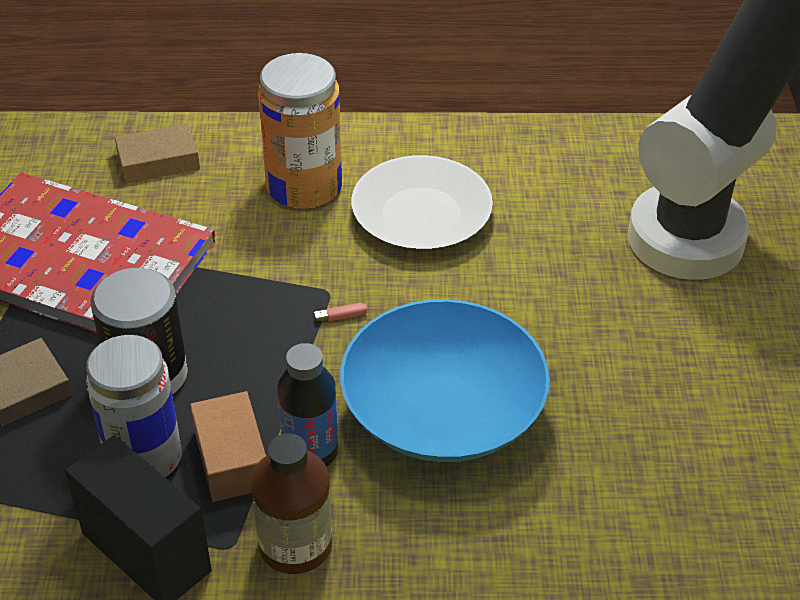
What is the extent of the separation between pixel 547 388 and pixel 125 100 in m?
1.814

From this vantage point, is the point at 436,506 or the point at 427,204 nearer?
the point at 436,506

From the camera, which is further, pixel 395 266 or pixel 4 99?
pixel 4 99

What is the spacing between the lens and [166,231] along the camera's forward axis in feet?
4.483

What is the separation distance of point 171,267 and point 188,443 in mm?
212

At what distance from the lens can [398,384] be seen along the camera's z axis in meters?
1.242

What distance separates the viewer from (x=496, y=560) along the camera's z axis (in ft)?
3.652

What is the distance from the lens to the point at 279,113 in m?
1.328

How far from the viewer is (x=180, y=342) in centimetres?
121.0

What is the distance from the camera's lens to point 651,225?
4.442ft

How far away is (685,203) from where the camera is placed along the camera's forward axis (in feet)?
4.223

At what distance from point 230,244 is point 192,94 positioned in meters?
1.485

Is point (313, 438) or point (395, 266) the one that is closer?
point (313, 438)

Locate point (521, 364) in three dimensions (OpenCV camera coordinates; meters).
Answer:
(0.112, 0.059, 1.231)

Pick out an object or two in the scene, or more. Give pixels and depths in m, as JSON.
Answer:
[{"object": "plate", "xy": [422, 201], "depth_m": 1.424}, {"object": "book", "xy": [84, 246], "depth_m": 1.350}]

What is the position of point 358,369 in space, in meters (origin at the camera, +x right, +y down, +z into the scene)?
(-0.038, 0.064, 1.222)

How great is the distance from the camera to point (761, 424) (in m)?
1.217

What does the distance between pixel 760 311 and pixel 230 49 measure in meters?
1.836
